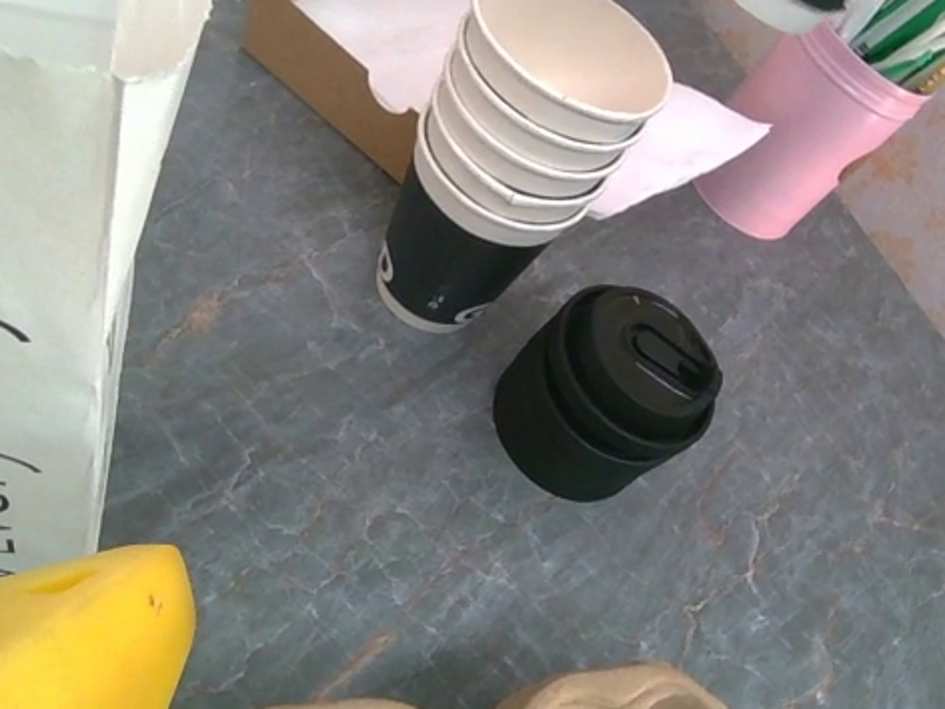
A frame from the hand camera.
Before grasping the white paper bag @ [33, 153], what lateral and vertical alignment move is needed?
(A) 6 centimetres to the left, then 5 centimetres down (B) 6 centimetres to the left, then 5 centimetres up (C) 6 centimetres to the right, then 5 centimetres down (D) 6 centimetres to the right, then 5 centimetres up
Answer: B
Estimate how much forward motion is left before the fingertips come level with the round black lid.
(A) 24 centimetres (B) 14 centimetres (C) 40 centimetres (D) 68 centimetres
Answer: A
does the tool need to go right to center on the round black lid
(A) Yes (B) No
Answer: A
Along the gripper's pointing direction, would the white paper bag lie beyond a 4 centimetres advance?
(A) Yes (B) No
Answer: B
